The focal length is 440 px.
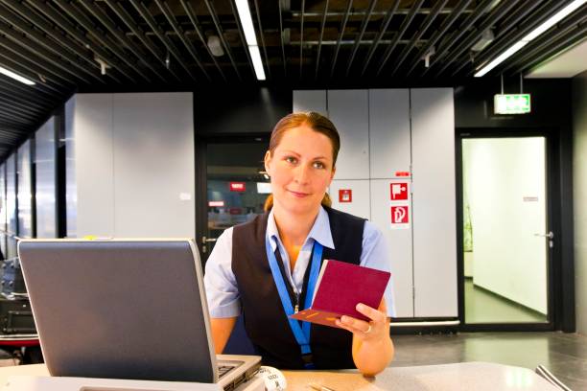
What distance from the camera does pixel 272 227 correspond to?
1610 mm

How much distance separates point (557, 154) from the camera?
598 cm

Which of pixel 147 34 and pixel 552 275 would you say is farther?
pixel 552 275

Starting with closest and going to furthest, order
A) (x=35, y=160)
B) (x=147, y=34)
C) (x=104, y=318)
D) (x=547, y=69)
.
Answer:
(x=104, y=318)
(x=147, y=34)
(x=547, y=69)
(x=35, y=160)

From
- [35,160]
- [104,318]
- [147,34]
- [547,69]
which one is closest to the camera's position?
[104,318]

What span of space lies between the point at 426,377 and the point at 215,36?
431 centimetres

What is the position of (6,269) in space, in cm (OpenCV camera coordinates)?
(-215, 56, 332)

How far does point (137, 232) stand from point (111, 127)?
146 cm

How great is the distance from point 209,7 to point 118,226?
339cm

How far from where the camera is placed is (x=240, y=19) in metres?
3.99

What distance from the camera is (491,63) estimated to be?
17.3 ft

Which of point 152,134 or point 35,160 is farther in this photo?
point 35,160

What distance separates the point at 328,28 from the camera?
194 inches

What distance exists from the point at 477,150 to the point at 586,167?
1.31 meters

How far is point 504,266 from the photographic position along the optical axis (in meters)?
6.43

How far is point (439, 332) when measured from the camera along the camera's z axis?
232 inches

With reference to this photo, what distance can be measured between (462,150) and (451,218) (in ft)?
3.20

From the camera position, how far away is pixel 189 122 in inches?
238

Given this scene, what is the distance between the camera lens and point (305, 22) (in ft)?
15.4

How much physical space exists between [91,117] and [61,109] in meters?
1.68

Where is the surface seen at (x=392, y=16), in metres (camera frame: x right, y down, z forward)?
(0.98, -1.77, 4.38)

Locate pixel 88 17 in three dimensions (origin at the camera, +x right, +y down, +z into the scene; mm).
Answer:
(-1957, -1700, 4234)
